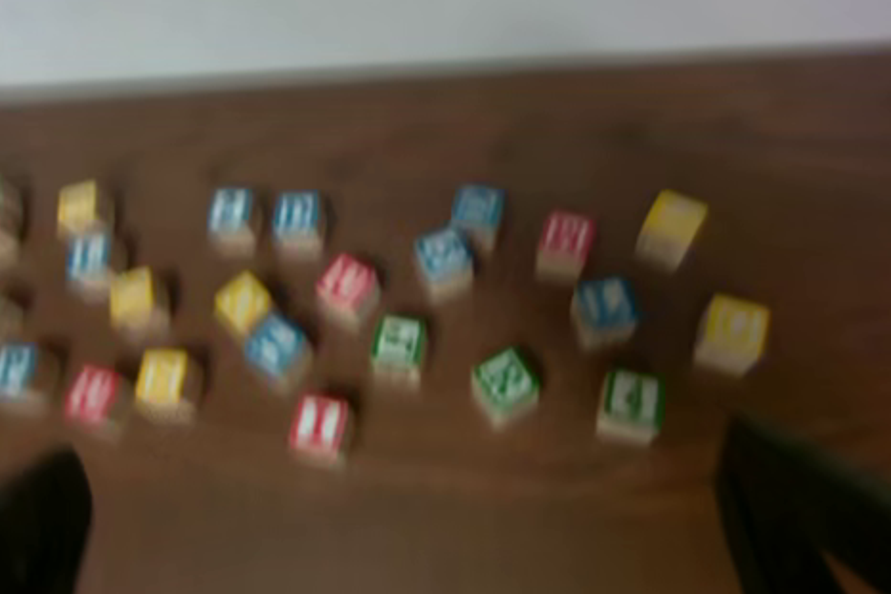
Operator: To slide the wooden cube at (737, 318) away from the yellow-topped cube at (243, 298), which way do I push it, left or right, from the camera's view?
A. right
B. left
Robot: A. right
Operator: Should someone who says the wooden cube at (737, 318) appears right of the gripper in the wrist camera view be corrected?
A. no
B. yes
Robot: A. no
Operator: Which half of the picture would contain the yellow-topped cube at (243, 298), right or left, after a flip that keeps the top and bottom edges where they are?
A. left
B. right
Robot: B. right
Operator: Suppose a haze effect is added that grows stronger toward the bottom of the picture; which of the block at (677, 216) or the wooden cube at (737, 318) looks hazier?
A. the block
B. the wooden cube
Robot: B. the wooden cube
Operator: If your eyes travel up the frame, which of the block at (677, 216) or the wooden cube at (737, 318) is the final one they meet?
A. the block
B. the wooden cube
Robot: A. the block
